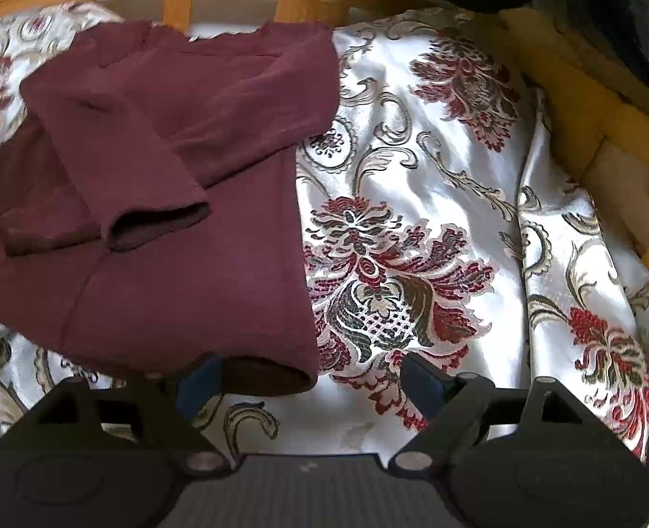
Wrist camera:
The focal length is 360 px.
Pick the farther one: the spot at pixel 473,210 or the spot at pixel 523,380. Use a full sentence.

Of the spot at pixel 473,210 and the spot at pixel 523,380, the one sitting further away is the spot at pixel 473,210.

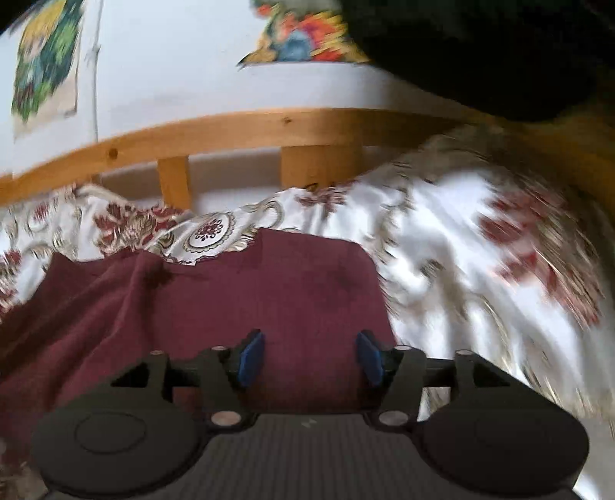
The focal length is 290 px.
Pick the farther one: the spot at pixel 285,447 or the spot at pixel 497,271. Use a full sentence.

Of the spot at pixel 285,447 and the spot at pixel 497,271, the one sitting further away is the spot at pixel 497,271.

